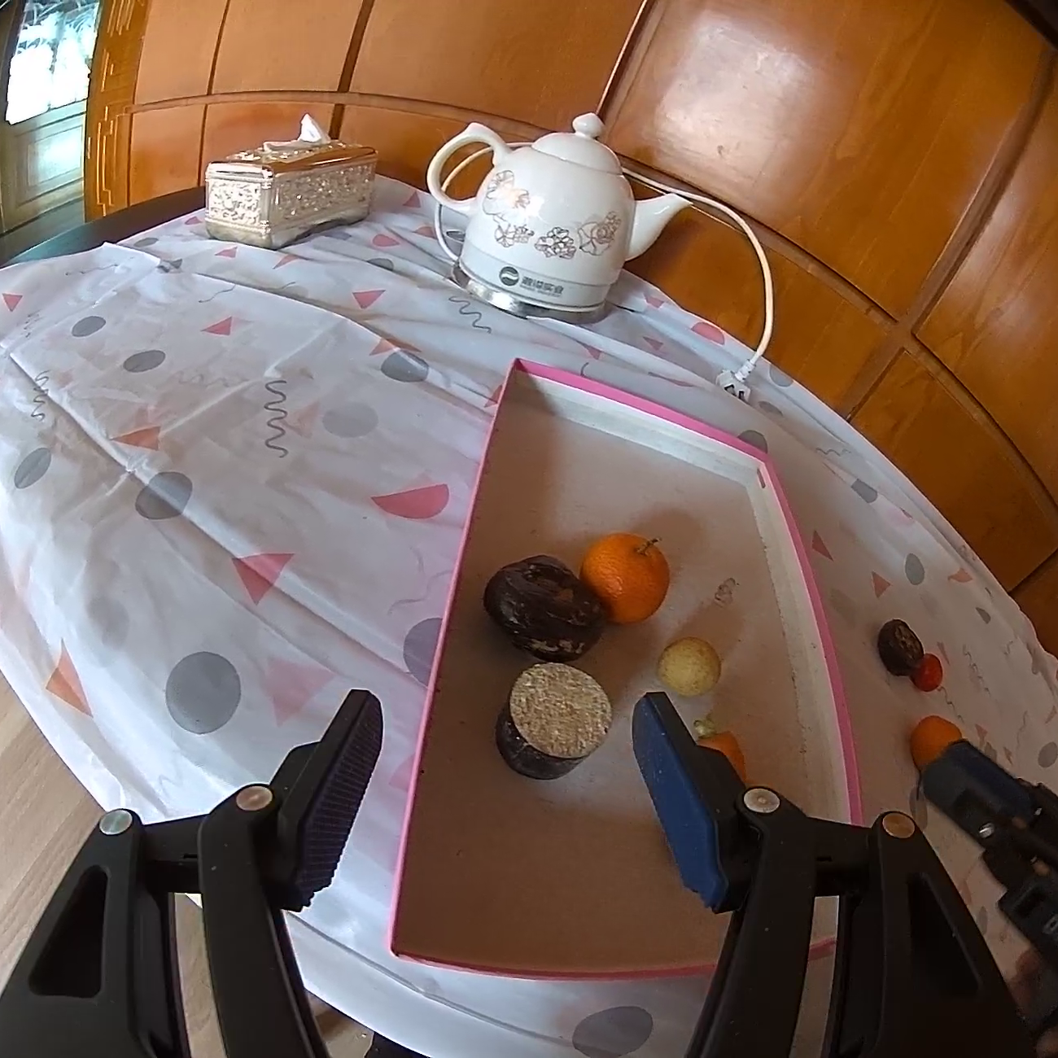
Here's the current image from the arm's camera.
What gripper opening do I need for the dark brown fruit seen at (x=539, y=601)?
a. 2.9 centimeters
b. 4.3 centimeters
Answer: b.
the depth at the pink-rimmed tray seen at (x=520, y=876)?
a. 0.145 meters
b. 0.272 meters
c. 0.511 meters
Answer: a.
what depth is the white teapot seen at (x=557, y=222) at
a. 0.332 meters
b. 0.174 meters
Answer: a.
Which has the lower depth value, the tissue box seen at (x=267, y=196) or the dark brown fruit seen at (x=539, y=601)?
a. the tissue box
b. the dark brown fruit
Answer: b.
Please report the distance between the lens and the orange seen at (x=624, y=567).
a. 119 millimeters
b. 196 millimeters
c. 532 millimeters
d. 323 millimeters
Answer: b.
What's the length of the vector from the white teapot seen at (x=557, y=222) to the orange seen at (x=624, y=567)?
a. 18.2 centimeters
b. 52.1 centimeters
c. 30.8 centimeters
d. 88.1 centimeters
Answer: c.
